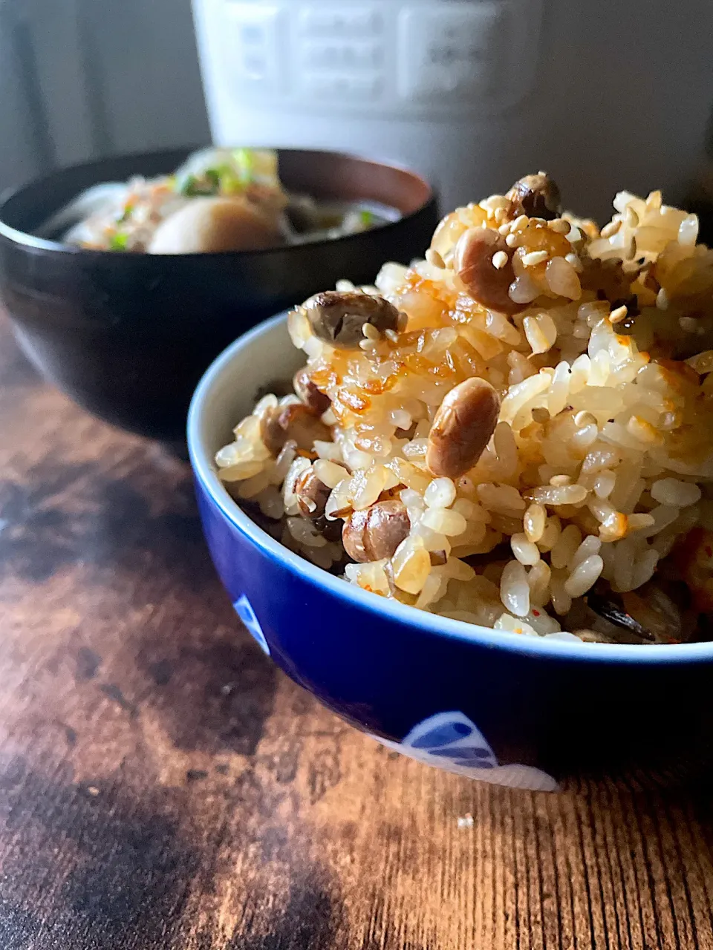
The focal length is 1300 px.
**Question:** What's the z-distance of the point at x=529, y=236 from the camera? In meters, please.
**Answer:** 0.199

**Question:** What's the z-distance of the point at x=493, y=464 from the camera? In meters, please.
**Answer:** 0.191

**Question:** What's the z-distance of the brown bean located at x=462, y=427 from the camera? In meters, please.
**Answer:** 0.184

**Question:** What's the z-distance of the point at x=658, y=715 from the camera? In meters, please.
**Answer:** 0.174

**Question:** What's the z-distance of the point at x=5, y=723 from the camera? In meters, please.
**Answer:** 0.220

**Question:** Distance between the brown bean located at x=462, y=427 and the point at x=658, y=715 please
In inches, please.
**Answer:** 1.9

